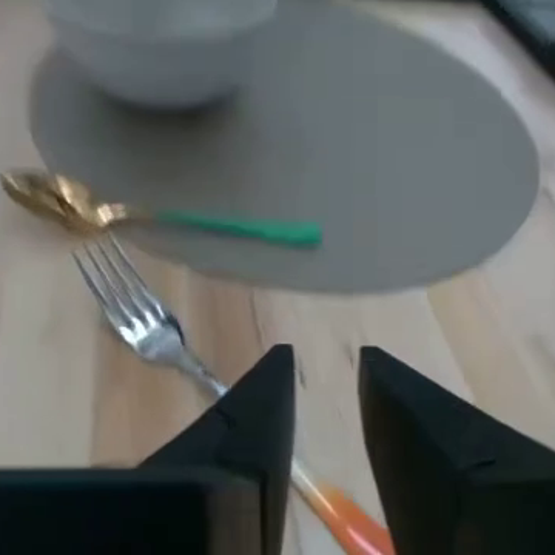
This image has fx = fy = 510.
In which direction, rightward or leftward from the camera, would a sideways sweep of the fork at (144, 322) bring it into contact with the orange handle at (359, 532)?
rightward

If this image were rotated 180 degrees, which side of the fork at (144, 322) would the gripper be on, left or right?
left

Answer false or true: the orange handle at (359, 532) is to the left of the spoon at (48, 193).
false

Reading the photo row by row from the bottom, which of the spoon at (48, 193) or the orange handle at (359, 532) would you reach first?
the orange handle

